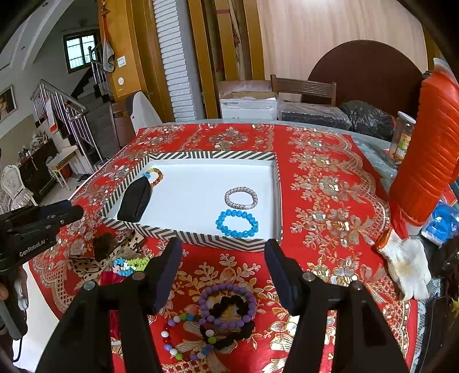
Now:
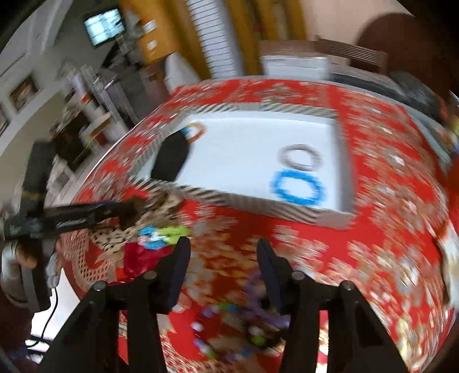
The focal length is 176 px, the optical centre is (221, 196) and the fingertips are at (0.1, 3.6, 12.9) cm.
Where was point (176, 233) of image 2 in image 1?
[142, 263]
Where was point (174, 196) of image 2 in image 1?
[139, 234]
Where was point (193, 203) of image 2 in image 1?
[155, 240]
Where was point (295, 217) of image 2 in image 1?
[234, 247]
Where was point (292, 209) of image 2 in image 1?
[231, 241]
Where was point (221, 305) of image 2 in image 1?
[180, 316]
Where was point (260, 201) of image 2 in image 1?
[206, 236]
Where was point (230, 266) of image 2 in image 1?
[185, 287]
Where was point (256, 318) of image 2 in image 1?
[210, 324]
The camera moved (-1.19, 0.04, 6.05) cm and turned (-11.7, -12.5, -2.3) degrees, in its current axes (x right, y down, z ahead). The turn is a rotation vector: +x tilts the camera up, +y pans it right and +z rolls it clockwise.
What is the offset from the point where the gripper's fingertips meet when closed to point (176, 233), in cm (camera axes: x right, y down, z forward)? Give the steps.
In image 1: (142, 263)
Lens distortion: too large to triangulate
Depth by eye ≈ 20.6 cm
Right of the camera ≈ -5.5 cm
Down from the camera ≈ 4.5 cm
Offset = (right, down, depth) - fingertips = (-5.5, 4.5, 20.6) - (0.1, 3.6, 12.9) = (-5.6, 0.9, 7.7) cm
Between the fingers? no
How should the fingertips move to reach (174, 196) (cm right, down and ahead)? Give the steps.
In image 1: (139, 234)
Lens distortion: small
With the camera's turn undone = (139, 234) rotated by (11.7, 12.5, 2.3) degrees = (183, 194)
Disparity in x = 183 - 174 = 9 px, too small to triangulate
Depth by eye ≈ 22.1 cm
Right of the camera ≈ -6.1 cm
Down from the camera ≈ 0.0 cm
Offset = (right, down, depth) - fingertips = (-6.1, 0.0, 22.1) - (0.1, 3.6, 12.9) = (-6.2, -3.6, 9.2) cm
Between the fingers? no
